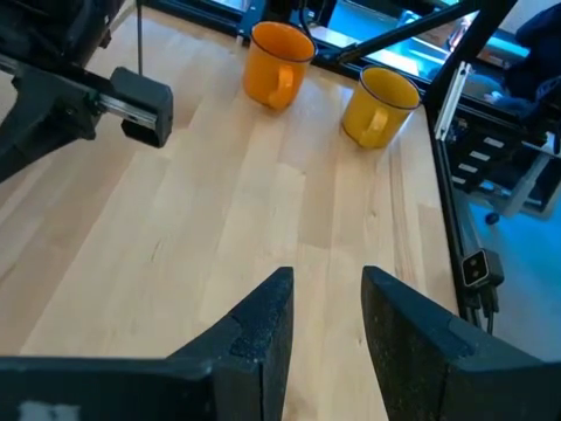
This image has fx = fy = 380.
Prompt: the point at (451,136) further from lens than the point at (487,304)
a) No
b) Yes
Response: b

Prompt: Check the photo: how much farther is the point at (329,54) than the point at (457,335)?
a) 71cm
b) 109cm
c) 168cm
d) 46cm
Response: a

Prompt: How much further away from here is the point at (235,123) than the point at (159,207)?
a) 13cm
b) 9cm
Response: a

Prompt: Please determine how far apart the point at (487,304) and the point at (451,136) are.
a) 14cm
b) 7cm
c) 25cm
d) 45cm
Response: d

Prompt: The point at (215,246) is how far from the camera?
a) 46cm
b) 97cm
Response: a

